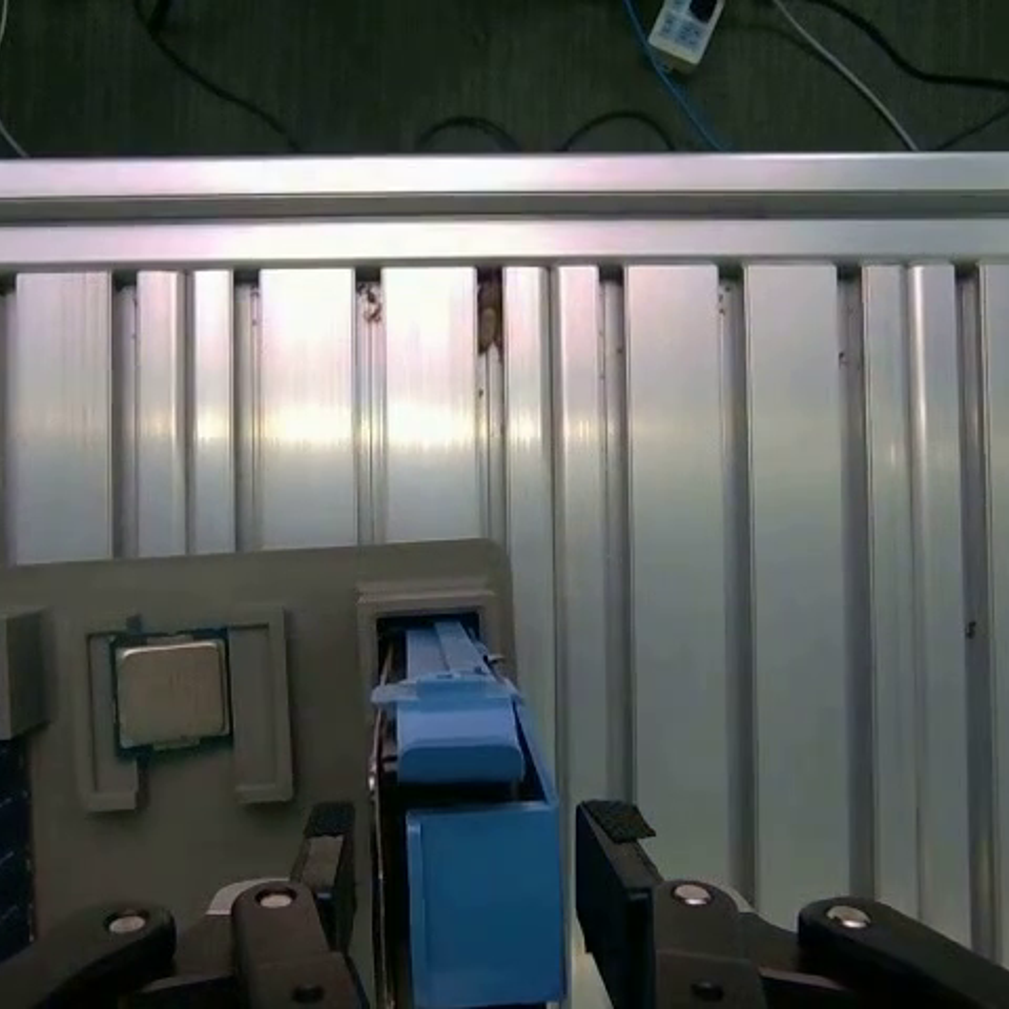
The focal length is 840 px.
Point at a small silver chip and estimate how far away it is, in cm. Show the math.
Location: (171, 682)
Edge pixels: (116, 696), (225, 690)
Size in the image = sqrt((225 - 116)^2 + (696 - 690)^2) = 109 px
True size ≈ 3.2 cm
Distance = focal length * true size / size in the image = 840 * 3.2 / 109 = 24.7 cm
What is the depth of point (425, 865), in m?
0.110
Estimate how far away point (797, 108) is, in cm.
113.8
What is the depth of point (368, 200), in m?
0.275
